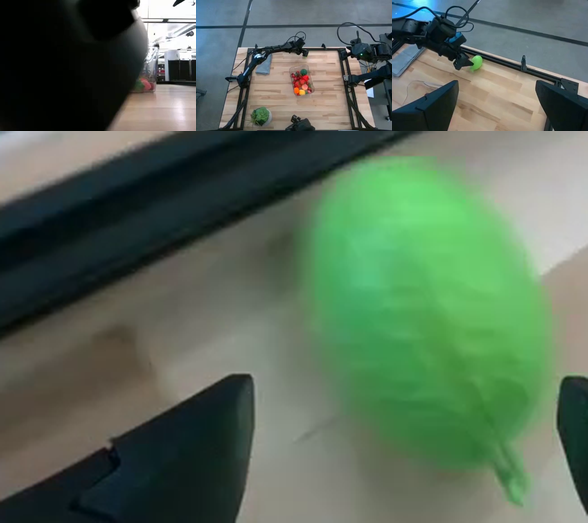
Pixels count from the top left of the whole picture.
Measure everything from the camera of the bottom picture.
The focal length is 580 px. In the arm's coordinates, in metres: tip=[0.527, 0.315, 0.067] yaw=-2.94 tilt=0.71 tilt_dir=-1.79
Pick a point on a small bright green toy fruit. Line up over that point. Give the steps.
Small bright green toy fruit: pixel (427, 311)
Spot straight below the gripper: (408, 400)
Offset right in the picture ≈ 0.001 m
Offset up in the picture ≈ 0.015 m
Picture right, in the arm's axes = (cos(yaw), sin(yaw)) = (cos(-2.94), sin(-2.94)) = (-0.980, -0.200)
Picture up, in the arm's axes = (-sin(yaw), cos(yaw)) = (0.200, -0.980)
Move = offset right × picture right + offset up × picture up = 0.001 × (-0.980, -0.200) + 0.015 × (0.200, -0.980) = (0.002, -0.015) m
Target = tip + move = (0.527, 0.315) + (0.002, -0.015) = (0.529, 0.300) m
Length of the move = √(0.002² + (-0.015)²) = 0.015 m
Lined up before moving (within 0.02 m)? 0.015 < 0.02, so yes
